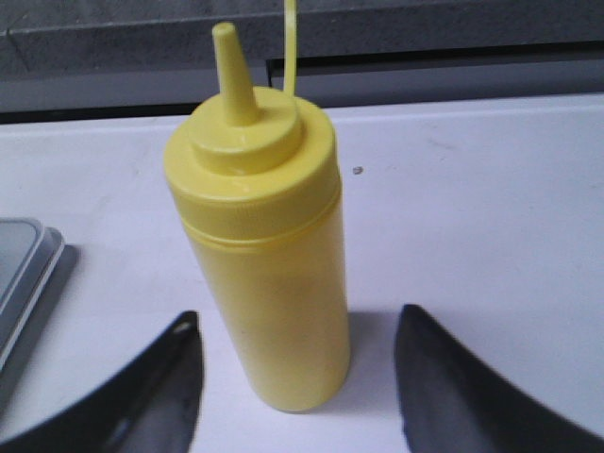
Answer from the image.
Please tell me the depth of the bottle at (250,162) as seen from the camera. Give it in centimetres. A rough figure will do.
15 centimetres
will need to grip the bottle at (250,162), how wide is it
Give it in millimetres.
57 millimetres
